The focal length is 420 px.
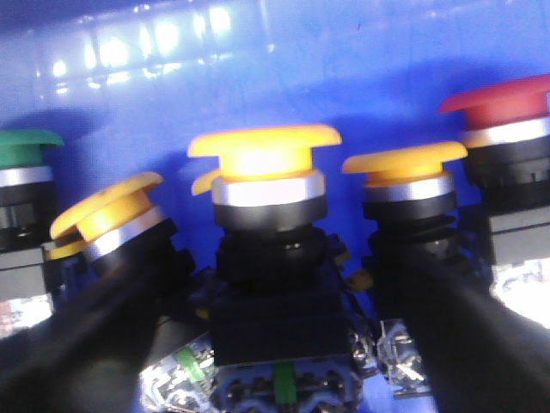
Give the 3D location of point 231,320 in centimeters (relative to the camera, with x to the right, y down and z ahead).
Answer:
(-1.0, 3.1, 10.0)

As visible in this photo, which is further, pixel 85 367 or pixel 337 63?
pixel 337 63

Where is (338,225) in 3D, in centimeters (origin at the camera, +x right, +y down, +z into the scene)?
(2.3, 1.4, 15.7)

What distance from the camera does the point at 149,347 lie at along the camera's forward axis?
0.341 feet

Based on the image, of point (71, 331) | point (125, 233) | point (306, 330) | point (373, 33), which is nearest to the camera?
point (71, 331)

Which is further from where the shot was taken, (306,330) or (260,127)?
(260,127)

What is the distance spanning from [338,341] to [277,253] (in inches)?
0.98

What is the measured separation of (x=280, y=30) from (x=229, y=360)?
0.383 ft

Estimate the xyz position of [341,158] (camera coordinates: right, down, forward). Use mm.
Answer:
(25, -11, 158)

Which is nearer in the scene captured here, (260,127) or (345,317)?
(345,317)

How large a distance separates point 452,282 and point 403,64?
0.305ft

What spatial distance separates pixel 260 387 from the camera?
0.101 meters

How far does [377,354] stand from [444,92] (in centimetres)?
9.4

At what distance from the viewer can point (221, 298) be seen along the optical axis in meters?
0.102

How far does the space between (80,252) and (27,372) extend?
8.9 centimetres

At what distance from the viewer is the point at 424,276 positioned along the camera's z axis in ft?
0.319

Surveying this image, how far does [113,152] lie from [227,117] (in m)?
0.046

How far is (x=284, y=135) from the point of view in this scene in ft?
0.317

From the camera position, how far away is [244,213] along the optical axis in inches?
3.89

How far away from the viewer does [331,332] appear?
3.90 inches

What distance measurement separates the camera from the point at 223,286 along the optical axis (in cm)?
10.7

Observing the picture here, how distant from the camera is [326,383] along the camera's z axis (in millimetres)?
102

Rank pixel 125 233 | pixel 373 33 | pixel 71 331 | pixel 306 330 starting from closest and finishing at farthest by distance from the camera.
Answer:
pixel 71 331 → pixel 306 330 → pixel 125 233 → pixel 373 33
